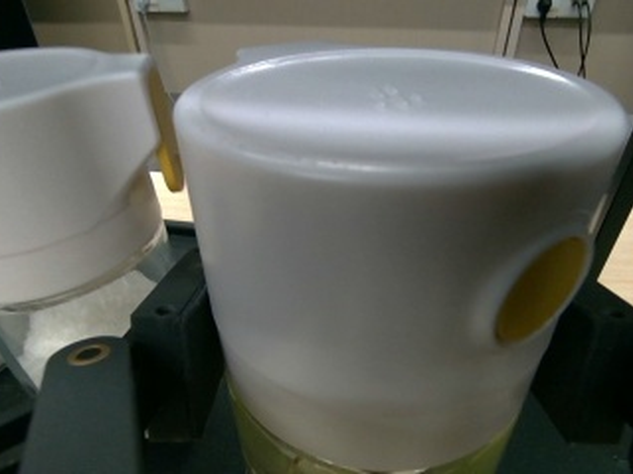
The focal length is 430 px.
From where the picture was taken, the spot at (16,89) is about 94 millimeters away.
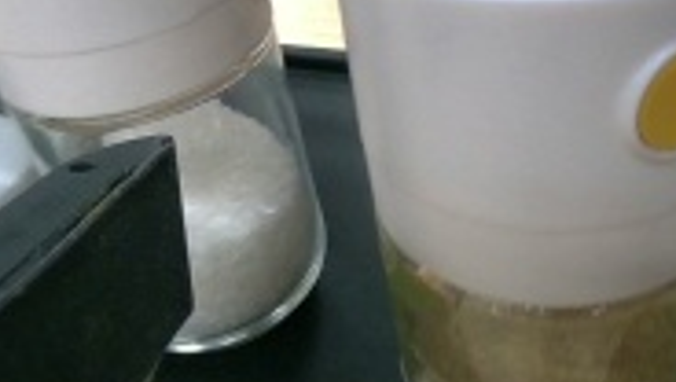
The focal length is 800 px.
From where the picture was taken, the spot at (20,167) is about 250 millimeters away.
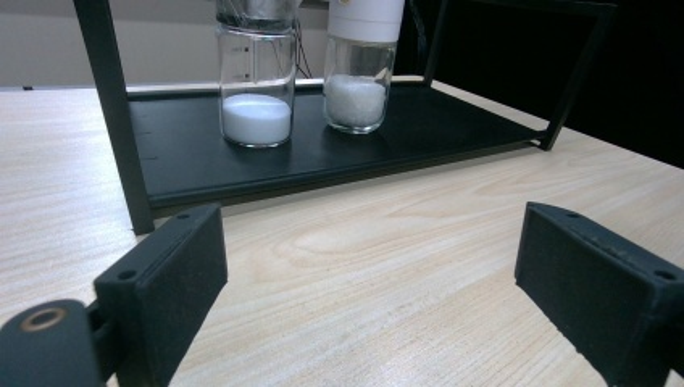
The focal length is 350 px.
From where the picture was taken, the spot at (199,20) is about 1420 millimeters away.
